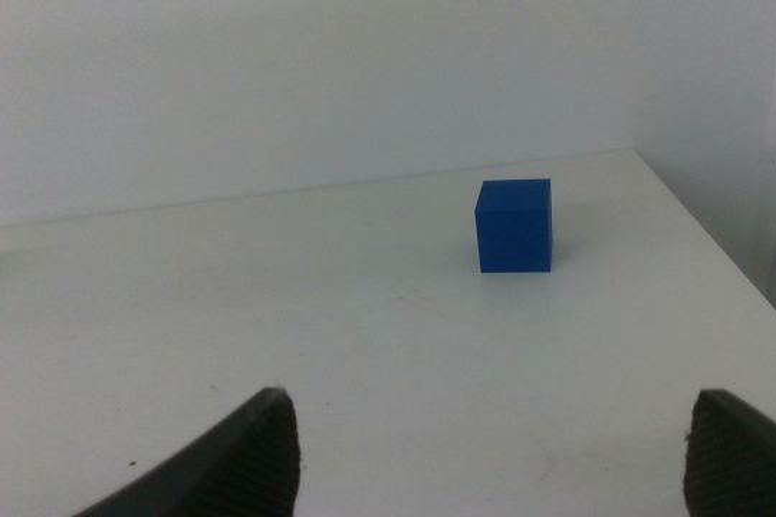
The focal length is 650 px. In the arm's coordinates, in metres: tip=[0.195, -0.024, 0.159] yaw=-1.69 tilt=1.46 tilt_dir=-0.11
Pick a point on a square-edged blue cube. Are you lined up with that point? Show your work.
Square-edged blue cube: pixel (515, 200)
Going straight down, the gripper lands: below the picture
Error right in the picture ≈ 0.021 m
Error up in the picture ≈ 0.318 m
Picture right, in the arm's axes = (cos(yaw), sin(yaw)) = (cos(-1.69), sin(-1.69)) = (-0.119, -0.993)
Picture up, in the arm's axes = (-sin(yaw), cos(yaw)) = (0.993, -0.119)
Move = error right · picture right + error up · picture up = 0.021 · (-0.119, -0.993) + 0.318 · (0.993, -0.119) = (0.313, -0.059) m
Target = tip + move = (0.195, -0.024) + (0.313, -0.059) = (0.508, -0.083) m
Distance to move = √(0.313² + (-0.059)²) = 0.319 m
Lined up (within 0.02 m)? 0.319 ≥ 0.02, so no
